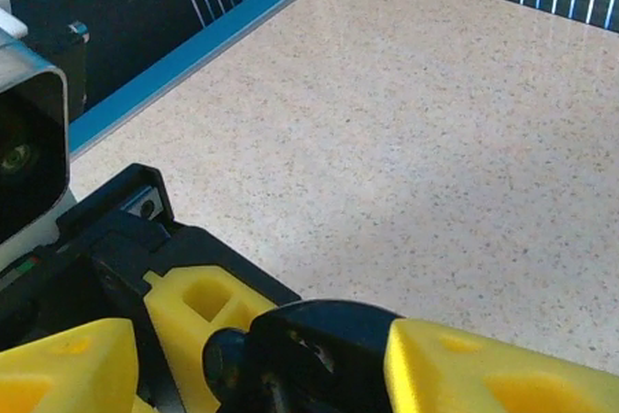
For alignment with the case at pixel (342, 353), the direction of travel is right.
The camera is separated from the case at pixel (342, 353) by 0.098 m.
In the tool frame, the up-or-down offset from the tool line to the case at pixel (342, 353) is 0.005 m down.
